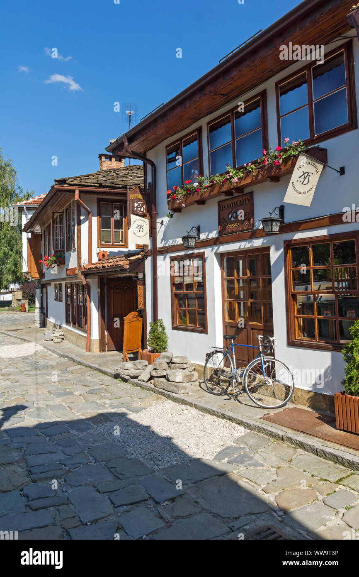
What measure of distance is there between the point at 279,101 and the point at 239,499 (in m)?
5.85

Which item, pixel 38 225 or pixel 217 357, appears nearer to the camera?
pixel 217 357

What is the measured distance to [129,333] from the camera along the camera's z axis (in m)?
10.5

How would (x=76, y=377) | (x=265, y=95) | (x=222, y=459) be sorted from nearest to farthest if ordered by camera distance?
(x=222, y=459) → (x=265, y=95) → (x=76, y=377)

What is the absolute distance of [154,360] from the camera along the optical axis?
9.27 m

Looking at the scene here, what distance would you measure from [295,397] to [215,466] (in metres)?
2.26

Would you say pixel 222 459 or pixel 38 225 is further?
pixel 38 225

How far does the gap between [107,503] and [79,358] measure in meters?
8.71

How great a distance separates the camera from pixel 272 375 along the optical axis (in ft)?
22.7

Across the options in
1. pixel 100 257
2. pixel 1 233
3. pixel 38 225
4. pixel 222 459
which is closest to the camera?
pixel 222 459

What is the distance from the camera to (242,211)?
7438 mm

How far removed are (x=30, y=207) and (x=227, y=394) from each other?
19.6 metres

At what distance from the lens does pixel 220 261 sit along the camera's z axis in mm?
8227

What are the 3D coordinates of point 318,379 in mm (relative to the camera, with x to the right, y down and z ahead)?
(2016, 1319, 5996)

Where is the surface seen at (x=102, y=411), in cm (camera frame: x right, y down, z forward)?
(-131, 209, 703)

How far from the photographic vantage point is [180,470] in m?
4.59

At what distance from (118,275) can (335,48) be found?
775 centimetres

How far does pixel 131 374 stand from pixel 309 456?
194 inches

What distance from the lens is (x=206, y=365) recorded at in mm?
7863

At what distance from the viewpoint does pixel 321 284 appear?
6051mm

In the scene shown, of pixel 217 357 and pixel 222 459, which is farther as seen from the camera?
pixel 217 357

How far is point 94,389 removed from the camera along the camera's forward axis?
8.68 meters
